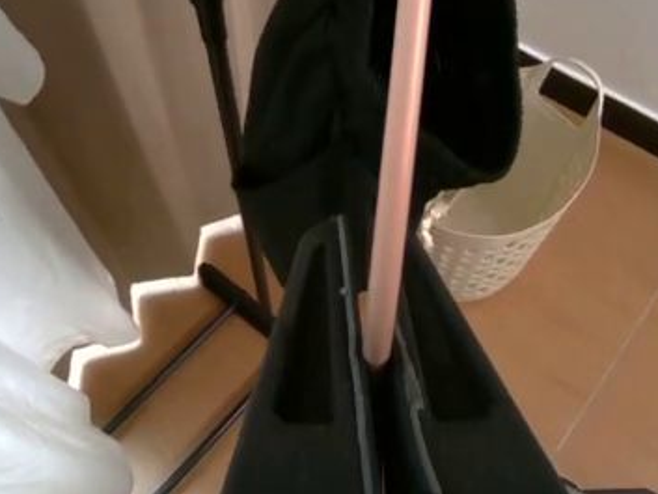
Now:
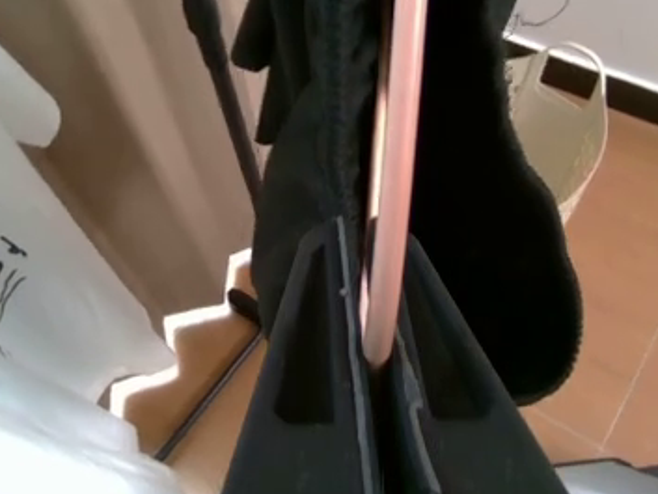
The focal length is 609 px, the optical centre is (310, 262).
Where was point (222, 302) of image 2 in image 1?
[192, 275]
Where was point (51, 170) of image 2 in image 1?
[31, 130]
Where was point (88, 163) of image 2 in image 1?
[69, 122]
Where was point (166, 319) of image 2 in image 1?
[134, 287]
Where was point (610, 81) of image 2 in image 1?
[607, 100]
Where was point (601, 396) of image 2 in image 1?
[555, 412]
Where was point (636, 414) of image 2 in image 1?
[587, 434]
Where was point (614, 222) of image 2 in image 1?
[590, 242]
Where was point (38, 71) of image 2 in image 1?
[25, 22]
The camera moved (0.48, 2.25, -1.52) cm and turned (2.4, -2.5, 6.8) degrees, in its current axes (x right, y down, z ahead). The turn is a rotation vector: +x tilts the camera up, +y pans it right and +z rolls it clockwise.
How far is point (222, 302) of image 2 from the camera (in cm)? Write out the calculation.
Match in image 1: (192, 275)
Lens distortion: small
Corrected for the turn = (192, 275) rotated by (-2.4, 2.5, -6.8) degrees = (223, 313)
Disparity in y = 313 - 302 = 11 px
Pixels from centre = 313 - 262 = 51 px
Depth = (focal length × move down - pixels from centre × move ahead) / disparity = (609 × 2.25 - 51 × (-1.52)) / 11 = (1370.25 - (-77.52)) / 11 = 1447.77 / 11 = 131.6 cm
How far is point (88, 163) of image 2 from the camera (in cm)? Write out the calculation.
Match in image 1: (69, 122)
Lens distortion: small
Corrected for the turn = (69, 122) rotated by (-2.4, 2.5, -6.8) degrees = (88, 178)
Disparity in y = 178 - 163 = 15 px
Pixels from centre = 178 - 262 = -84 px
Depth = (focal length × move down - pixels from centre × move ahead) / disparity = (609 × 2.25 - (-84) × (-1.52)) / 15 = (1370.25 - 127.68) / 15 = 1242.57 / 15 = 82.8 cm
